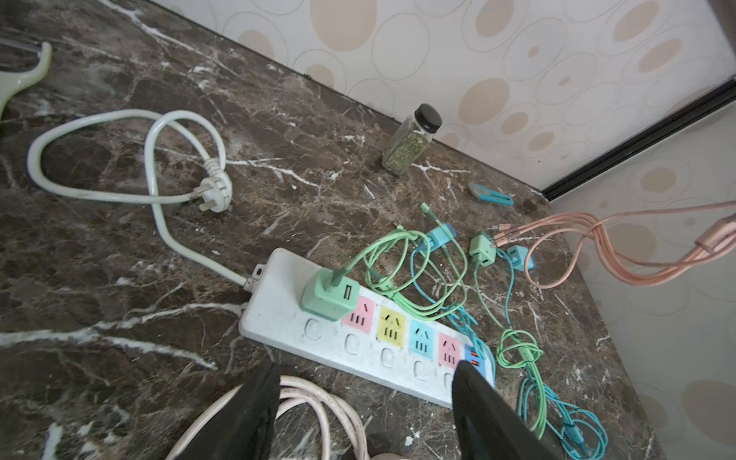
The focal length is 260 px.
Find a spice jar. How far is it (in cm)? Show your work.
Location: (410, 141)
Endpoints: (398, 129), (424, 149)
Span in pixels = sqrt((424 - 398)**2 + (149 - 129)**2) = 33 px
Real span ~ 5.0 cm
Distance = focal length * real span / span in pixels = 260 * 5.0 / 33 = 39.4 cm
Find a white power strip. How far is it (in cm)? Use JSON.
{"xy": [402, 352], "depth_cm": 27.4}
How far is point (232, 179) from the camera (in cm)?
29.5
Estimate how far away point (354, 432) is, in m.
0.23
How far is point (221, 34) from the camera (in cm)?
39.5
